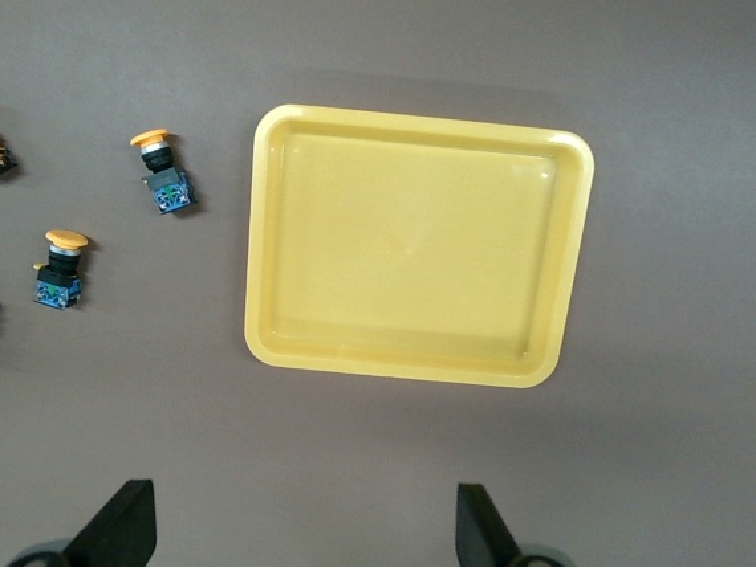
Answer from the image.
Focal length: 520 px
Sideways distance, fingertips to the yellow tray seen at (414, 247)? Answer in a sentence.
The arm's lateral step to align the jaws with the yellow tray is 3.4 in right.
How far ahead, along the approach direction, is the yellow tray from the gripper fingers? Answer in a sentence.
The forward offset of the yellow tray from the gripper's fingertips along the gripper's axis is 15.4 in.
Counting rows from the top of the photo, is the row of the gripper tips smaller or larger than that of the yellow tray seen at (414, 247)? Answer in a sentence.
The row number is larger for the gripper tips.
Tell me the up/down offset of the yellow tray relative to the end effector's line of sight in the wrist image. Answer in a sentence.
The TCP, moving up or down in the tool frame to center on the yellow tray, needs to go 3.2 in up.
